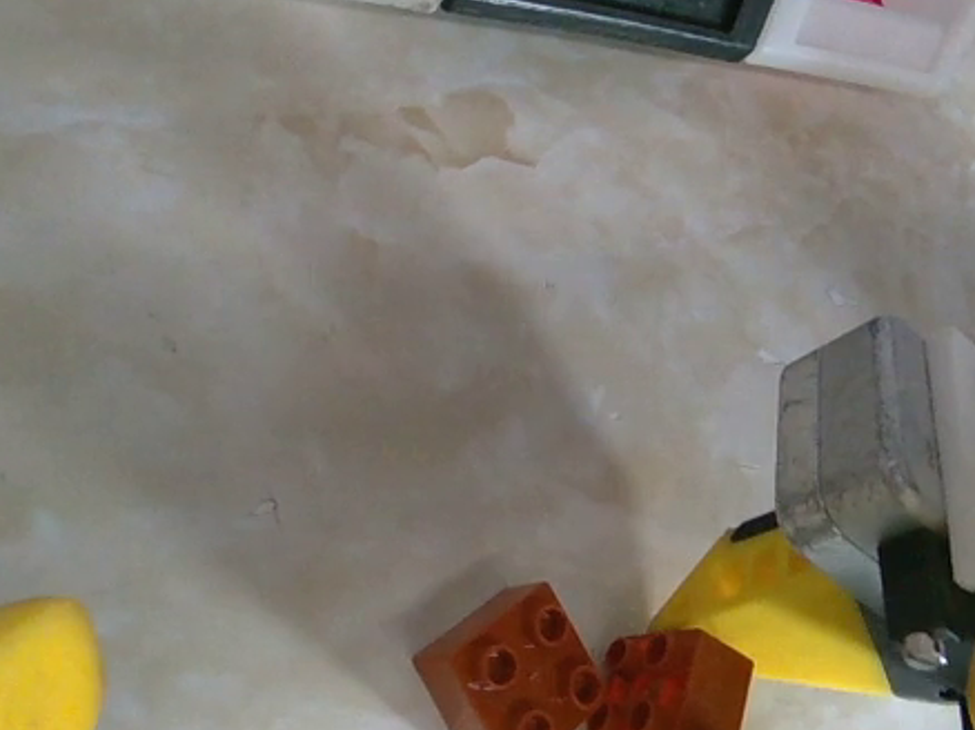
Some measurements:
the orange-brown studded plastic brick @ (510, 677) approach depth from the gripper tips	0.068m
hand lateral shift for the orange-brown studded plastic brick @ (510, 677)	0.005m to the left
the orange-brown studded plastic brick @ (510, 677) vertical offset from gripper line, end-effector frame	0.079m down
